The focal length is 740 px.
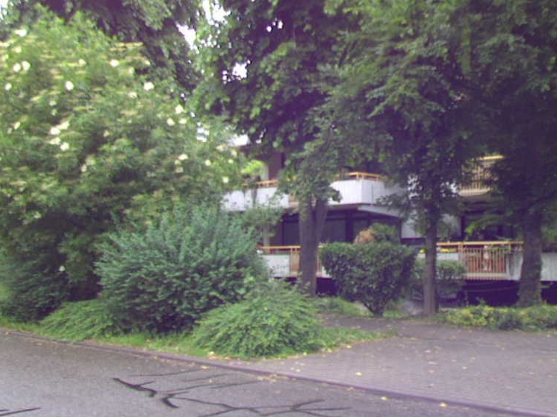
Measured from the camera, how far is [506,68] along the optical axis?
12.8 m

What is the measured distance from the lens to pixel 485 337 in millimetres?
12079

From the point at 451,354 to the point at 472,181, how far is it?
4345mm

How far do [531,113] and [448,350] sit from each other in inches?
229

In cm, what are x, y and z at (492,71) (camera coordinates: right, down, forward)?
(418, -259, 1411)

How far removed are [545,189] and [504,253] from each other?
29.1ft

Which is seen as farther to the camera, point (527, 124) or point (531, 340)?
point (527, 124)

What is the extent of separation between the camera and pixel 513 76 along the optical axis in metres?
14.8

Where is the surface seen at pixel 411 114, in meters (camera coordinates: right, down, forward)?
(2.37, -1.61, 12.91)

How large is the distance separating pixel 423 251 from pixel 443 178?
4.84 feet

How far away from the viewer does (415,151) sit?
13890mm

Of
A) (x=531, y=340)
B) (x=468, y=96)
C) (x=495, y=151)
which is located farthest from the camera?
(x=495, y=151)

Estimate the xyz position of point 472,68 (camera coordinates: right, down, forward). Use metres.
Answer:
(3.44, -2.39, 12.83)

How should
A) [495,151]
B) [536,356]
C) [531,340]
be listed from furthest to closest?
[495,151], [531,340], [536,356]

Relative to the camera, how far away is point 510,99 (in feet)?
44.4

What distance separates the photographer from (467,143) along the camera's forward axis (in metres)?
13.8

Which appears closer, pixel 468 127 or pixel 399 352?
pixel 399 352

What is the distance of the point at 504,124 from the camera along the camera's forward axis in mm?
14604

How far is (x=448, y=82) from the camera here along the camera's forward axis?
1381 centimetres

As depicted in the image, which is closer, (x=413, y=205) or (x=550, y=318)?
(x=550, y=318)

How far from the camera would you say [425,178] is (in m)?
13.9

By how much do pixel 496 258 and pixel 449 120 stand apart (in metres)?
11.1

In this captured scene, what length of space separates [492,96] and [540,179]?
221cm
